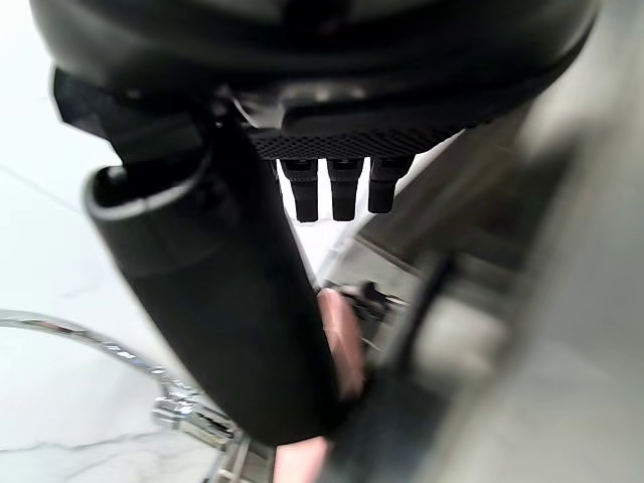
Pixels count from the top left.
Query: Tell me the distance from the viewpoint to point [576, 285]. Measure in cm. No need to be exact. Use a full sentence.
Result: The camera is separated from point [576, 285] by 6 centimeters.
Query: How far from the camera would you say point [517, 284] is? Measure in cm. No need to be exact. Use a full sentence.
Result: The estimated depth of point [517, 284] from the camera is 7 centimeters.
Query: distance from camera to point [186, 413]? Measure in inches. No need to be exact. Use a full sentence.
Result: Point [186, 413] is at a depth of 14 inches.
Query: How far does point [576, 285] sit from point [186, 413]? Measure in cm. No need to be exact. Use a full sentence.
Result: The distance separating point [186, 413] and point [576, 285] is roughly 40 centimeters.
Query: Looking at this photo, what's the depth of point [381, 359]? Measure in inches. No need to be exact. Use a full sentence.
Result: The camera sees point [381, 359] at a depth of 6 inches.
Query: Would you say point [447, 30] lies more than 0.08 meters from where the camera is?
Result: no
